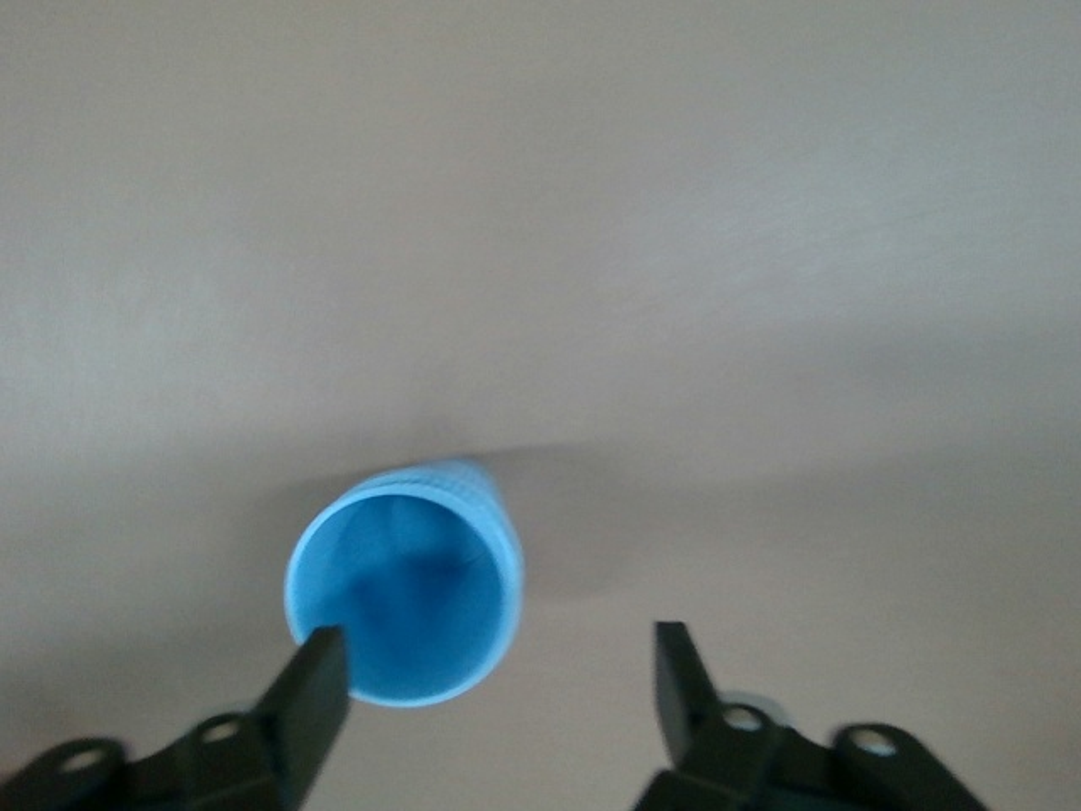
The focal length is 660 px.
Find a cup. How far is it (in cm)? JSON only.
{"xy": [411, 561], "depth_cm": 34.1}
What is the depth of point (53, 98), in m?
0.342
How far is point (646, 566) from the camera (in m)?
0.369
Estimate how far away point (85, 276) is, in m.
0.354
